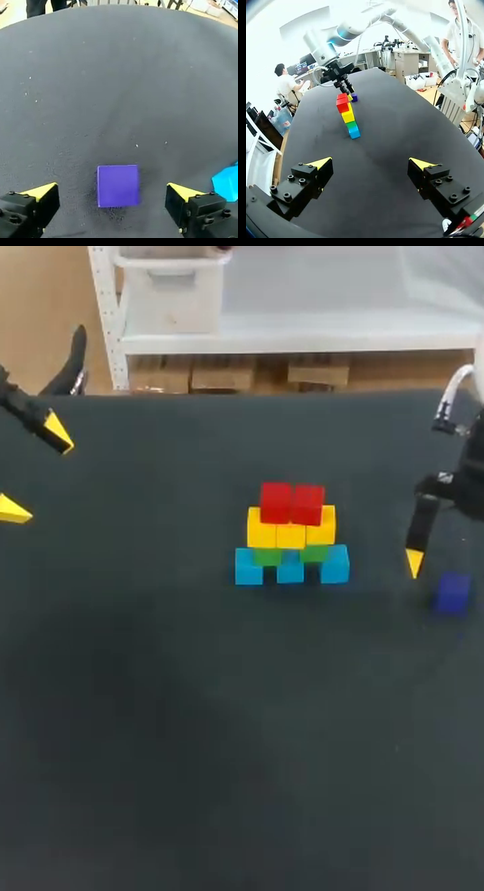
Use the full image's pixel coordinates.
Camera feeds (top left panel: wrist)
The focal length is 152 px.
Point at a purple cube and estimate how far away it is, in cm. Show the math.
Pixel: (118, 185)
Edges: (96, 186), (139, 186)
Apparent size = 139 - 96 = 43 px
Physical size ≈ 2.9 cm
Depth = focal length × physical size / apparent size = 152 × 2.9 / 43 = 10.3 cm
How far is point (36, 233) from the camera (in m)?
0.062
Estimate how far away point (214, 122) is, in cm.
15.7
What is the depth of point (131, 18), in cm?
20.3
